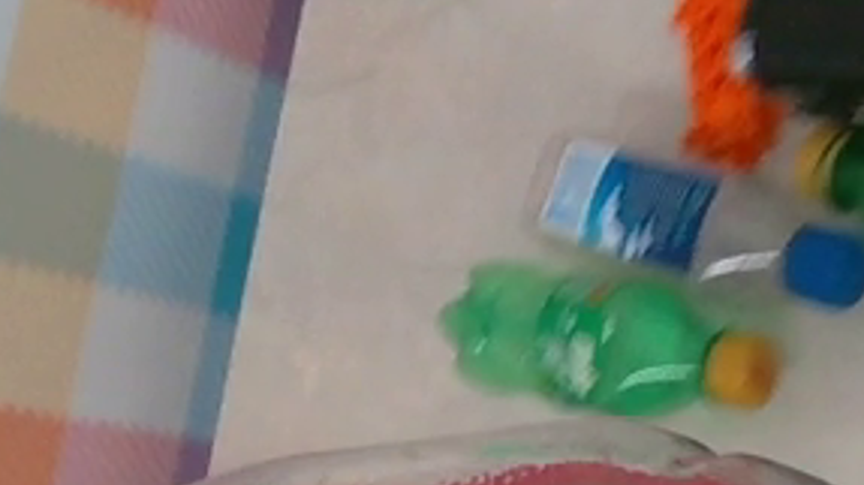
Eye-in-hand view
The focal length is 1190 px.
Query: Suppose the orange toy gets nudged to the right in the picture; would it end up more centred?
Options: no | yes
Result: no
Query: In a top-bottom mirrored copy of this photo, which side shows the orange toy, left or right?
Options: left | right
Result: right
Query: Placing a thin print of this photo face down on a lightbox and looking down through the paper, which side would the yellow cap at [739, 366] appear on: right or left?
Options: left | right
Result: left
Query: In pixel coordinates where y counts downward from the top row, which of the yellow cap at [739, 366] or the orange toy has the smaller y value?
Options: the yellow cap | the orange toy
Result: the orange toy
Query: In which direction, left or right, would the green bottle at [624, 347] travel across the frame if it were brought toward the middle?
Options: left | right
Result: left
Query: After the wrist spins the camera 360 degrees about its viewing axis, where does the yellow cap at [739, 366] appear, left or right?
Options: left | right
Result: right
